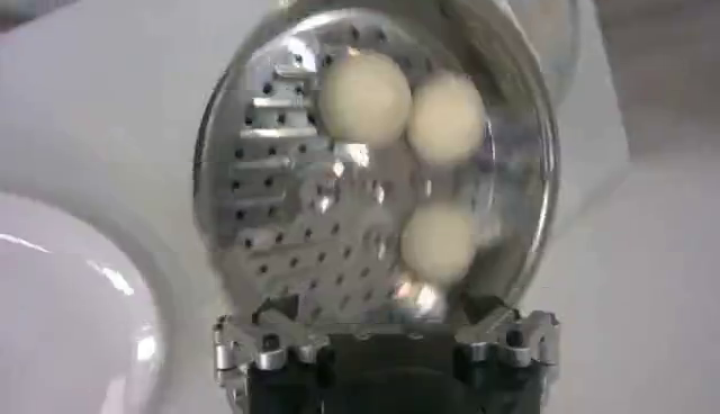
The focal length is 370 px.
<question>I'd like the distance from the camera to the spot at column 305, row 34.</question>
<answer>Approximately 27.0 centimetres</answer>
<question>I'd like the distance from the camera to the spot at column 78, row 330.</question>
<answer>Approximately 36.1 centimetres</answer>
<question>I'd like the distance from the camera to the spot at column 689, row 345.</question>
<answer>Approximately 45.2 centimetres</answer>
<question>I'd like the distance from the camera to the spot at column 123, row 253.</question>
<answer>Approximately 35.9 centimetres</answer>
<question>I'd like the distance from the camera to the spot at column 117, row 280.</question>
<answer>Approximately 36.2 centimetres</answer>
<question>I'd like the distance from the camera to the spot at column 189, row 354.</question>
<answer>Approximately 41.5 centimetres</answer>
